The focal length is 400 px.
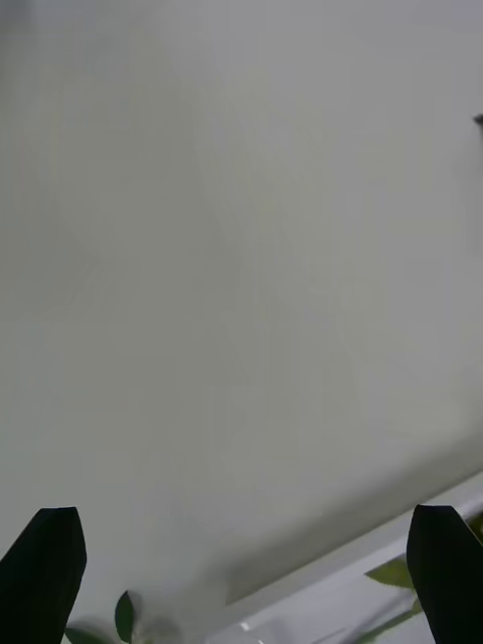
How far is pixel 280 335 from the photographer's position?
345mm

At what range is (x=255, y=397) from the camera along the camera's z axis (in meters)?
0.351

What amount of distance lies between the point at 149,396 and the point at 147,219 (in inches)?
6.25

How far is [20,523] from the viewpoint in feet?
1.263

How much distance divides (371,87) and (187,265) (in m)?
0.211

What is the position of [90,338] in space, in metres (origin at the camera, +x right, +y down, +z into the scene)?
(-0.134, 0.014, 0.361)

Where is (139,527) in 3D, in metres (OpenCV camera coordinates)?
(-0.092, 0.194, 0.373)

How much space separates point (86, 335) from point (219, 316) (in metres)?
0.125

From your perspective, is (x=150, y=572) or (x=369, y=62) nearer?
(x=369, y=62)

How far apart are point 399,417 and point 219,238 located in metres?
0.219

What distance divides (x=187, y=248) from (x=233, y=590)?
0.321 meters

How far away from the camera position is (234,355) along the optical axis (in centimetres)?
35.0

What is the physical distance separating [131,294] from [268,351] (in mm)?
132

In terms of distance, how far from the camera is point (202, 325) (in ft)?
1.149

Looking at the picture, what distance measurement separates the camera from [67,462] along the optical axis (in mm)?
374

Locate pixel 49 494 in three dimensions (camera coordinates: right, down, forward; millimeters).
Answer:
(-180, 166, 379)

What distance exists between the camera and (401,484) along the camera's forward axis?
13.61 inches

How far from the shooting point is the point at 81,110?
0.344 metres

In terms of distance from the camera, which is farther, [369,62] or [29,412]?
[29,412]

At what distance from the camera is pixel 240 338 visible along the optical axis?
348mm
